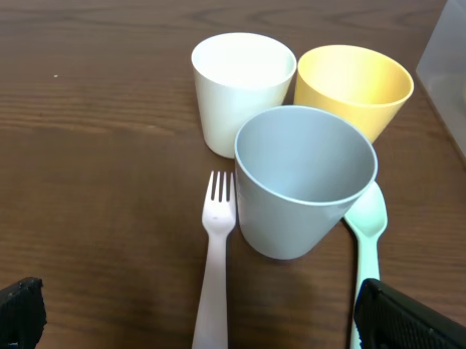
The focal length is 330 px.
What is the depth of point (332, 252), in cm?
23.1
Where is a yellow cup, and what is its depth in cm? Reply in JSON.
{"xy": [355, 83], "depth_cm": 25.8}
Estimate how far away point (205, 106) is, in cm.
25.3
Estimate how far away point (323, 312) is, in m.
0.205
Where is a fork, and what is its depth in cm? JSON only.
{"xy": [220, 224], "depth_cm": 24.2}
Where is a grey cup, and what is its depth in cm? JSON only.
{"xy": [305, 155], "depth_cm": 21.9}
